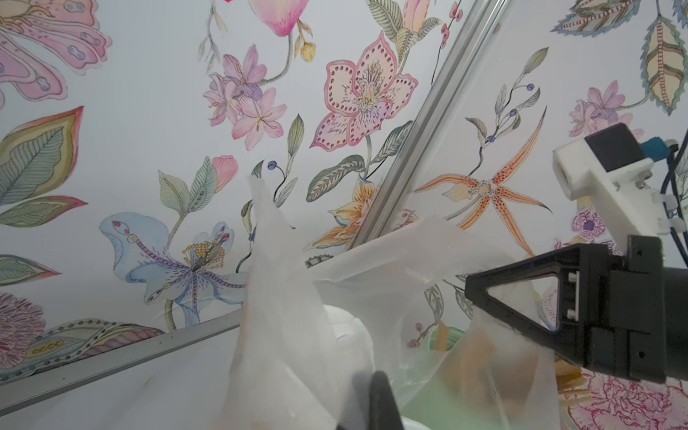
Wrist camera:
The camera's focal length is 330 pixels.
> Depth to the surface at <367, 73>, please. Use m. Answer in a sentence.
In this image, the depth of the surface at <367, 73> is roughly 0.397 m.
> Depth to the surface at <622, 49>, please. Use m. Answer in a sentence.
In this image, the depth of the surface at <622, 49> is roughly 0.371 m.
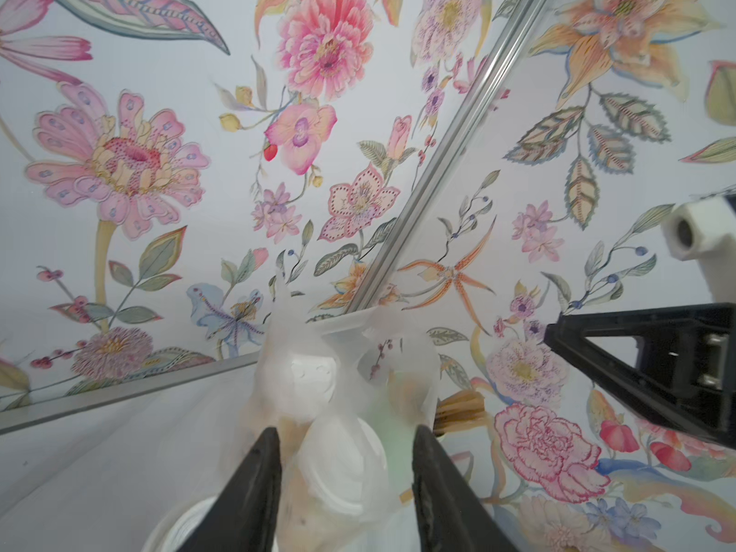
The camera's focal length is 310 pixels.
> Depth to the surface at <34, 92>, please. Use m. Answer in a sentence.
In this image, the depth of the surface at <34, 92> is roughly 0.225 m.
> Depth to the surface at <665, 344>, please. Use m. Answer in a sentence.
In this image, the depth of the surface at <665, 344> is roughly 0.185 m.
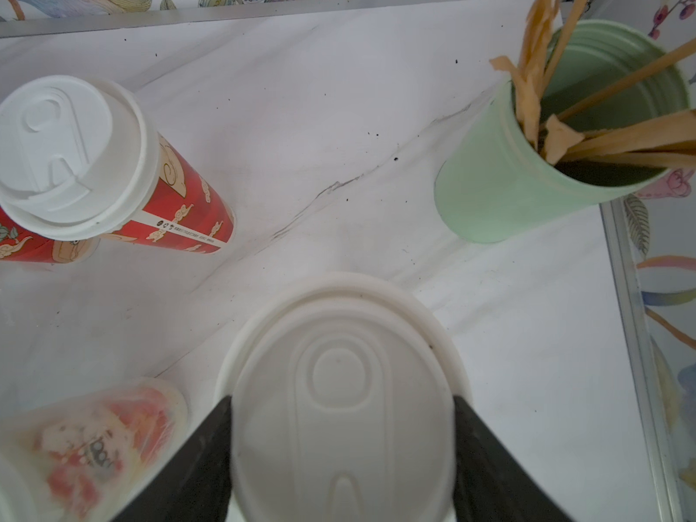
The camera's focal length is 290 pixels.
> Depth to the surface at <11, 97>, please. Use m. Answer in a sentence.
In this image, the depth of the surface at <11, 97> is roughly 0.147 m.
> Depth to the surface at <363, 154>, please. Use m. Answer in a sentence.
In this image, the depth of the surface at <363, 154> is roughly 0.330 m.
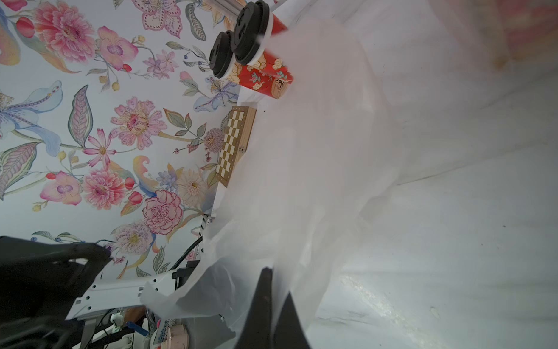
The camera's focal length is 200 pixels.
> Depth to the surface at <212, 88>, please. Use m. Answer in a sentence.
In this image, the depth of the surface at <212, 88> is roughly 0.737 m.
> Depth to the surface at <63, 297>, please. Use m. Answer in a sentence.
In this image, the depth of the surface at <63, 297> is roughly 0.143 m.
